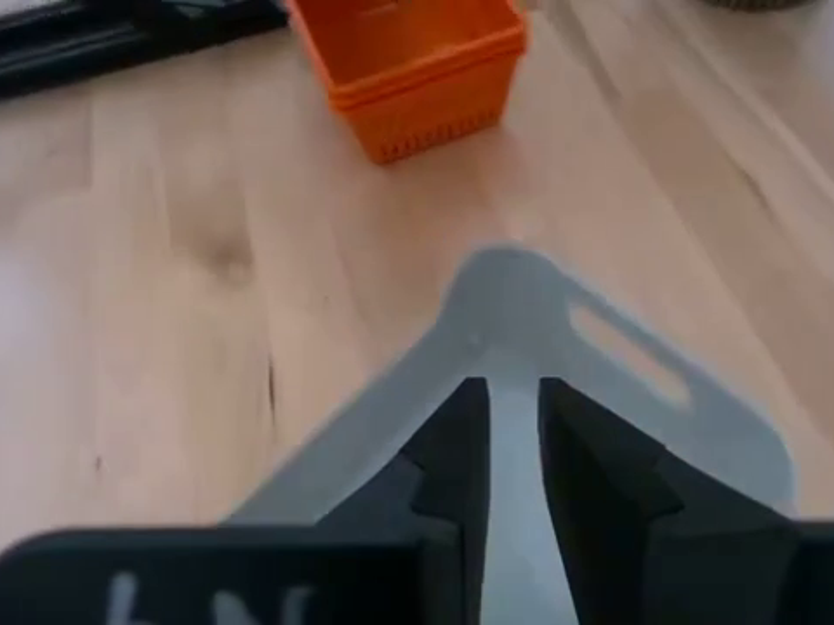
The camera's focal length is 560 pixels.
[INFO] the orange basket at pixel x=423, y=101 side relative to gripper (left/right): left
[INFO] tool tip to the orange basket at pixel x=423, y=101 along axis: 0.24 m
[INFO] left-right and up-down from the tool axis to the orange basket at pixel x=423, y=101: left 0.04 m and up 0.06 m
